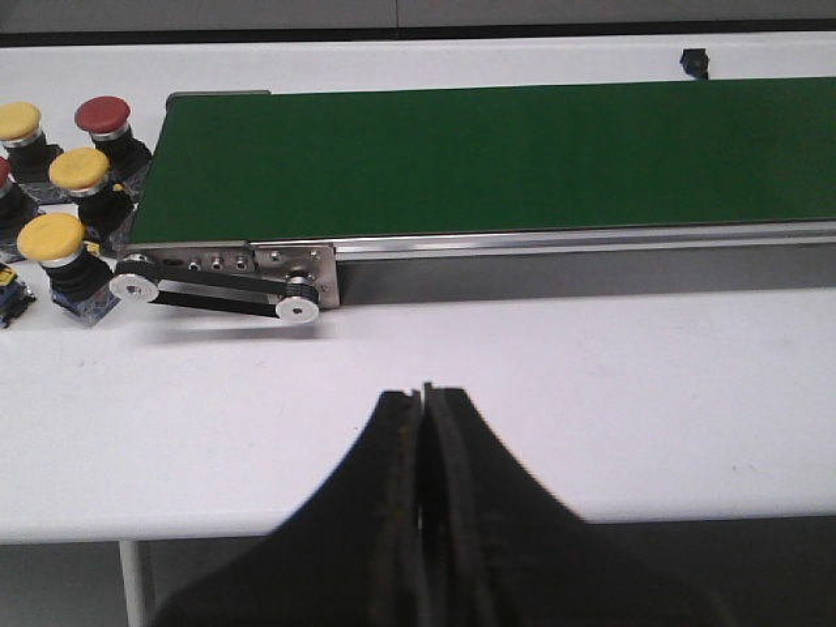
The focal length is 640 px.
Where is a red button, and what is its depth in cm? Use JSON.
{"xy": [103, 116], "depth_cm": 46.7}
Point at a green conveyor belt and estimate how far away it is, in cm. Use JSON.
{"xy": [495, 152], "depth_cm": 45.0}
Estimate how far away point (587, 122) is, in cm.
46.9
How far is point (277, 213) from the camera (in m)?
0.414
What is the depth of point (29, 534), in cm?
36.4
